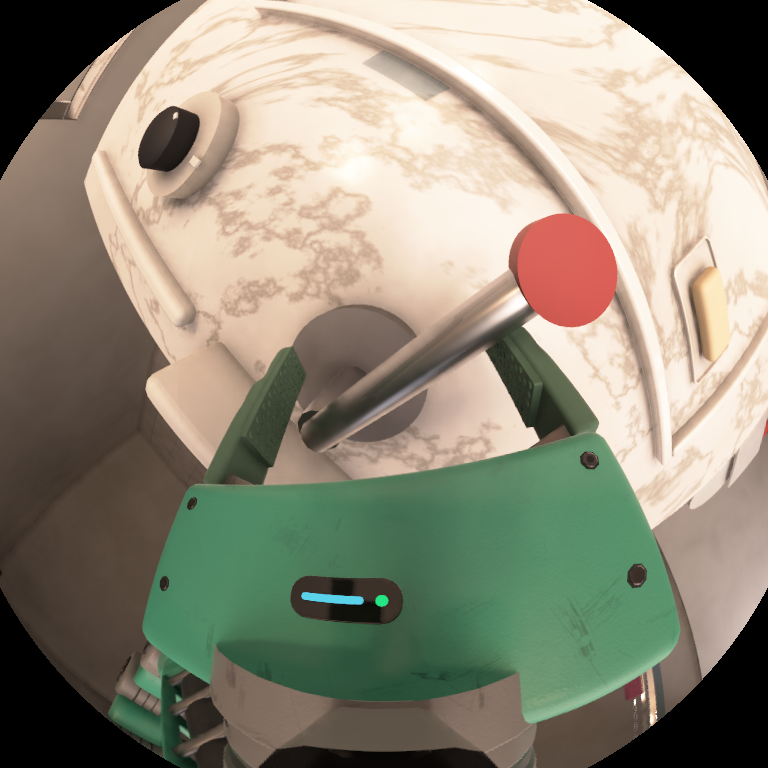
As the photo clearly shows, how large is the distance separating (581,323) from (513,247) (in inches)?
1.23

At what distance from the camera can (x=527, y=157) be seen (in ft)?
0.38

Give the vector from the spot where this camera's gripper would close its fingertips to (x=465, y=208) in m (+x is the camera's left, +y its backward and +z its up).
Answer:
(-0.056, -0.001, 0.096)

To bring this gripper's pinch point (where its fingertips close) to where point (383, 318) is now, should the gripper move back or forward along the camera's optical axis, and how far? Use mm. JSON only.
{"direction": "forward", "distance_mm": 26}

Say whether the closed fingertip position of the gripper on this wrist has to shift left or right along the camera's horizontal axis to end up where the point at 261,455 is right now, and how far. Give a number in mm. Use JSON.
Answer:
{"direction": "left", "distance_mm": 52}

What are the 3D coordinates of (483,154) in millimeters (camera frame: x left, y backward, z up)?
(-70, -124, 161)

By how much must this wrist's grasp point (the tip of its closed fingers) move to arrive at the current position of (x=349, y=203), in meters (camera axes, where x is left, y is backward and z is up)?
(0.025, -0.013, 0.107)

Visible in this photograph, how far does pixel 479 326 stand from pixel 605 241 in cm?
5.0

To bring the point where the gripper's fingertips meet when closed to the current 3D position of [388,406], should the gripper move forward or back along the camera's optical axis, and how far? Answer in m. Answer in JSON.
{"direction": "back", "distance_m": 0.044}

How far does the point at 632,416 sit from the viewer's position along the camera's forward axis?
0.18 metres

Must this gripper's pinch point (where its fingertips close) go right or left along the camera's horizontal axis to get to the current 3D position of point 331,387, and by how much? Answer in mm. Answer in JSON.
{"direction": "left", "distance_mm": 32}

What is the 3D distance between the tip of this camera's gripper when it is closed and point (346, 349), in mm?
48

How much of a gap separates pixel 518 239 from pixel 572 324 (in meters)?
0.03

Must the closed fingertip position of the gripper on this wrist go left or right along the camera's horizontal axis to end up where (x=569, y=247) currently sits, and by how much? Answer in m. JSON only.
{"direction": "right", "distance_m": 0.052}

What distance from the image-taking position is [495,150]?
12.1 cm

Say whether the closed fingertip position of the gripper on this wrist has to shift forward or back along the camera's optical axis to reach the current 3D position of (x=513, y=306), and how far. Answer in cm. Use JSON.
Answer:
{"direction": "back", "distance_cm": 7.5}

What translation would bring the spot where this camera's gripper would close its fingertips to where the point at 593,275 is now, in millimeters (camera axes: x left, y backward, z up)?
(-61, 90, 8)

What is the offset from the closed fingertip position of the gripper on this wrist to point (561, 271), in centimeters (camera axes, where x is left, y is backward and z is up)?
(-5.0, 8.7, 0.8)

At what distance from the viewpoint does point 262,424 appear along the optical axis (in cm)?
10.3

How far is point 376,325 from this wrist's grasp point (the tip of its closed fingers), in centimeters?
3.3
